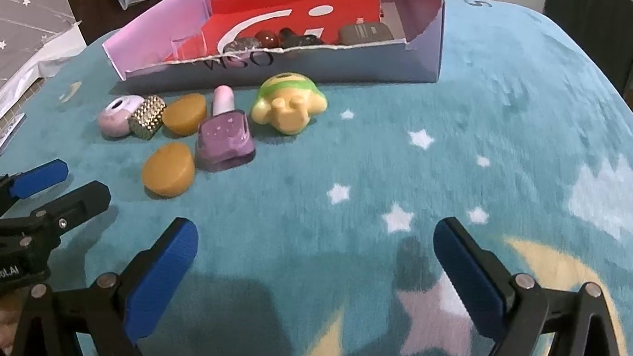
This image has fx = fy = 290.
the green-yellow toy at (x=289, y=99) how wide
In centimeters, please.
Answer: Approx. 4.0 cm.
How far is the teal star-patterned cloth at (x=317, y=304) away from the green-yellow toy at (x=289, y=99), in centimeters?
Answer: Approx. 11.3 cm.
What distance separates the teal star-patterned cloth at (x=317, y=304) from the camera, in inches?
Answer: Approx. 4.3 in.
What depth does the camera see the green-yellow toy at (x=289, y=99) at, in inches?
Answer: Approx. 6.6 in.
